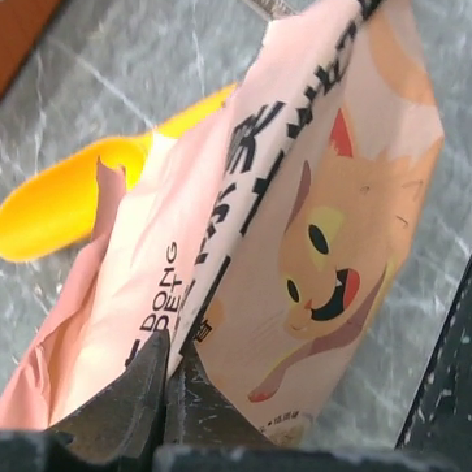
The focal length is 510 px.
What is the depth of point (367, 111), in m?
0.194
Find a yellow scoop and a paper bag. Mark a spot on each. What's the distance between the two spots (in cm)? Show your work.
Yellow scoop: at (48, 212), depth ~ 35.8 cm
Paper bag: at (256, 242), depth ~ 16.5 cm
Gap across the image ~ 12.8 cm
Depth gap = 35.8 - 16.5 = 19.3 cm
Straight-line distance = sqrt(gap across the image**2 + depth gap**2) = sqrt(12.8**2 + 19.3**2) = 23.2 cm
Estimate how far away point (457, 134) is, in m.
0.352
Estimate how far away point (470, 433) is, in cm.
29.3
